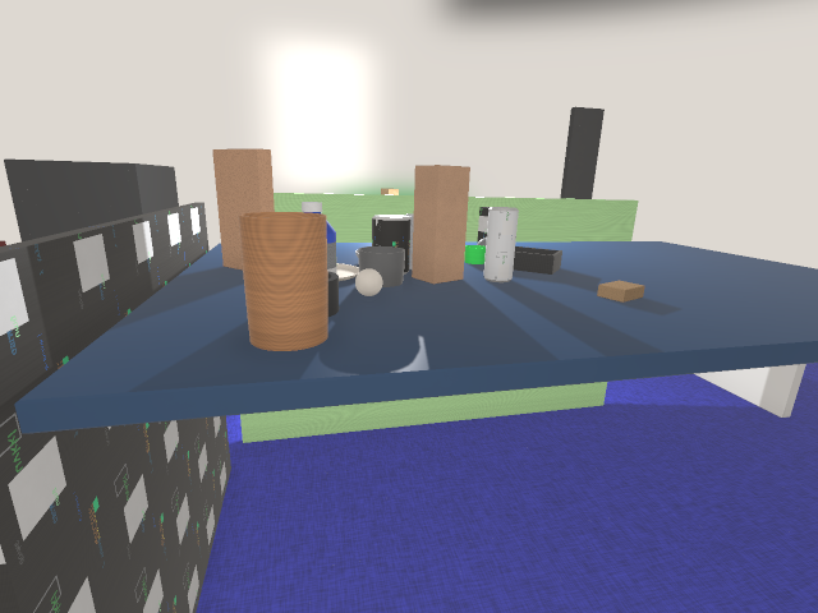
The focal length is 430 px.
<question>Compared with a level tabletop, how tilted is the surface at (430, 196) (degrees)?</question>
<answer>90°</answer>
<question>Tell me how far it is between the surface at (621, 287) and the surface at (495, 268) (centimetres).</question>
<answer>21.1 centimetres</answer>
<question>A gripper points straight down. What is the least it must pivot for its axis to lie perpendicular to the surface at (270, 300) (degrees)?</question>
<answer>89°</answer>
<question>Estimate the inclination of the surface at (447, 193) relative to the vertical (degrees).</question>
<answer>0°</answer>
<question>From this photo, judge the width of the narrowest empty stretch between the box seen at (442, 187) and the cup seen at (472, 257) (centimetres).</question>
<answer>13.7 centimetres</answer>
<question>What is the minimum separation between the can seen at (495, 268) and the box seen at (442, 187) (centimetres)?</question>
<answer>4.0 centimetres</answer>
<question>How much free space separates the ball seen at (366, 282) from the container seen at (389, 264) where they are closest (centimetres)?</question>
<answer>3.6 centimetres</answer>
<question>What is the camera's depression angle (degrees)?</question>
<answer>16°</answer>
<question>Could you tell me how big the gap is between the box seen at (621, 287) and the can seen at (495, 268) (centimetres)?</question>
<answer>15.3 centimetres</answer>
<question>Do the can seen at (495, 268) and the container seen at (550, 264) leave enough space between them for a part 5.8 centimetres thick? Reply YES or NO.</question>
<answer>YES</answer>
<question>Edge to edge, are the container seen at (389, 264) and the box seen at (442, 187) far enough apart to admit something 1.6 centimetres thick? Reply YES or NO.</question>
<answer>YES</answer>
